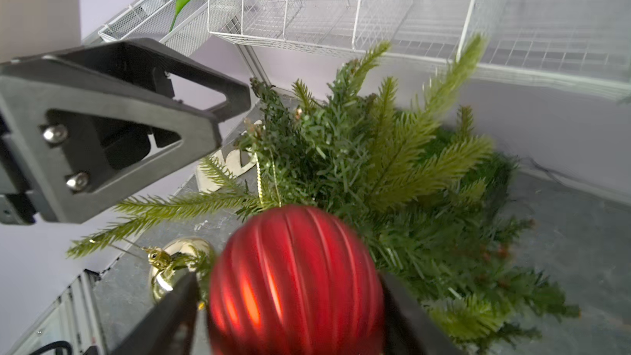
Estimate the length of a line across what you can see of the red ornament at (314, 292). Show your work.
Actual span ~ 4.8 cm
Edges: (209, 292), (382, 292)
Span in the image = 382 - 209 = 173 px
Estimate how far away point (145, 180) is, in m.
0.12
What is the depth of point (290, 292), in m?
0.06
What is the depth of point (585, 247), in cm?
34.8
